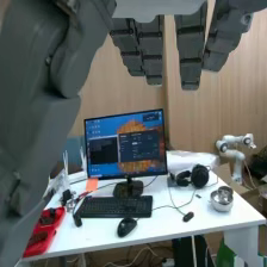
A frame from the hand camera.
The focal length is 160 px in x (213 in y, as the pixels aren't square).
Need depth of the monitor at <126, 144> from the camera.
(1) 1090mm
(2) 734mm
1
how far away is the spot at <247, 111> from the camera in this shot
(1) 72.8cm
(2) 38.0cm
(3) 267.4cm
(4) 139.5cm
3
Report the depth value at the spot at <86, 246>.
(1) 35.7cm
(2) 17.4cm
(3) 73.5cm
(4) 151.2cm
3
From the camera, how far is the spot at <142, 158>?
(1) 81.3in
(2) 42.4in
2
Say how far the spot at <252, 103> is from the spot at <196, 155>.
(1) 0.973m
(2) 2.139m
2
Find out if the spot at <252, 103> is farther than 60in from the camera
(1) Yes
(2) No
1
